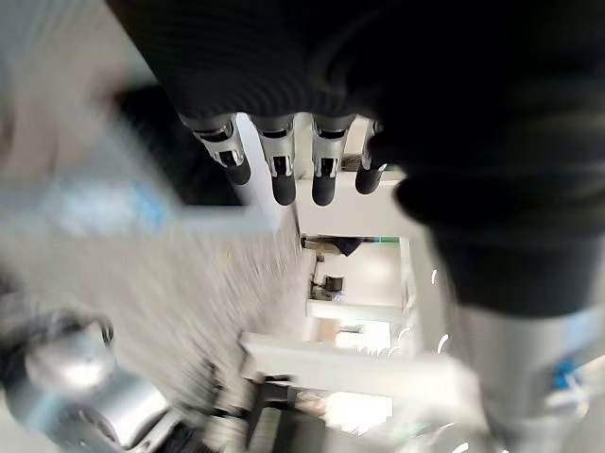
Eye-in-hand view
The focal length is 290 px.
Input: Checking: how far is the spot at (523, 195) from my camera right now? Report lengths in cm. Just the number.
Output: 5.2
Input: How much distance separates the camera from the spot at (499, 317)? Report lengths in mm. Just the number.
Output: 67
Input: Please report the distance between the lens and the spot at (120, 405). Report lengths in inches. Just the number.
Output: 9.9
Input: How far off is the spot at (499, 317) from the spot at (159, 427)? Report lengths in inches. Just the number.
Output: 12.6
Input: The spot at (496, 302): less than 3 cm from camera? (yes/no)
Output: no
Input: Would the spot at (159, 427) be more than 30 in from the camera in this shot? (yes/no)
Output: no
